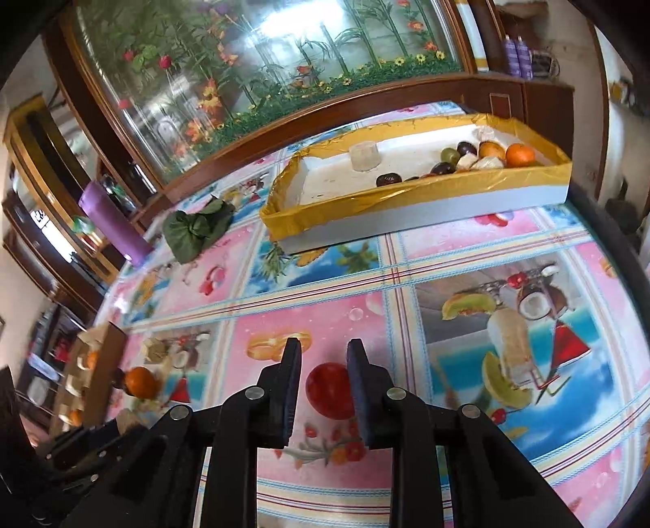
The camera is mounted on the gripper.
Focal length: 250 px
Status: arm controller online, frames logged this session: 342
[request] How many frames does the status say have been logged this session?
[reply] 342 frames
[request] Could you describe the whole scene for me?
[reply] A black two-finger gripper reaches over a table covered with a colourful patchwork-print cloth, with a round red item between its open fingers. Farther back are a yellow-edged tray holding small fruit- and vegetable-like items, some dark green leaves and a purple cylindrical object, with another box of items on the left. Behind the table is a wood-framed glass panel showing plants and flowers.
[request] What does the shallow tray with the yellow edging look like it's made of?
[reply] It looks like cardboard with yellow tape along its edges.
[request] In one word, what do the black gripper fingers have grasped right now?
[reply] Nothing
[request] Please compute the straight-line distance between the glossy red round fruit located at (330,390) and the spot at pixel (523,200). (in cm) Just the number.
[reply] 21.1
